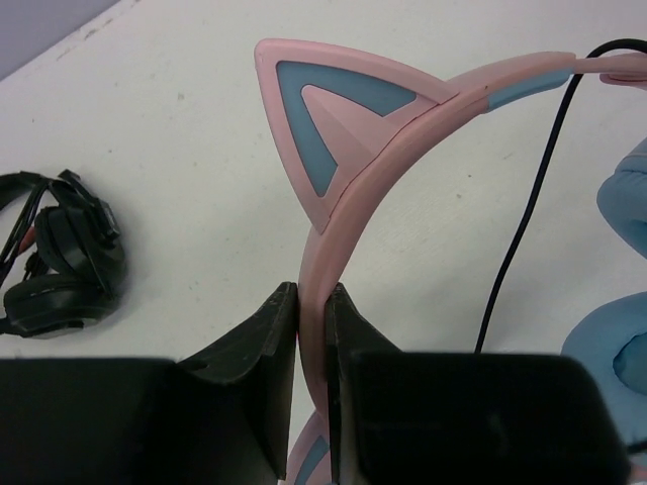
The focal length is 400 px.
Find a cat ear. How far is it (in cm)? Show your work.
Position in the image: (338, 101)
Opposite edges: (265, 40), (380, 153)
Apparent size = √((380 - 265)² + (153 - 40)²) = 161 px
Real size ≈ 4.2 cm
Depth = focal length × real size / apparent size = 400 × 4.2 / 161 = 10.4 cm
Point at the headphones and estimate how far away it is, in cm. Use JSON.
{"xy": [75, 234], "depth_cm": 34.1}
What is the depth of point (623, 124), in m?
0.37
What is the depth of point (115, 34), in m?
0.46
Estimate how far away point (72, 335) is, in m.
0.40
